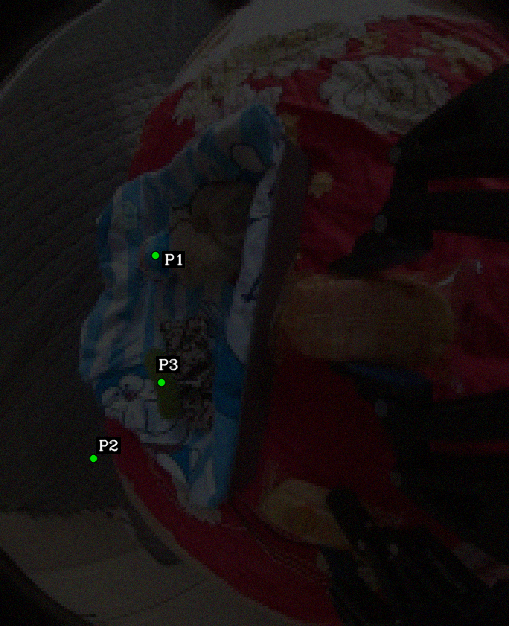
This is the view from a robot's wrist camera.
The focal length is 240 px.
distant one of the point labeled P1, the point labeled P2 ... The point labeled P2
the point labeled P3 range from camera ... 7 inches
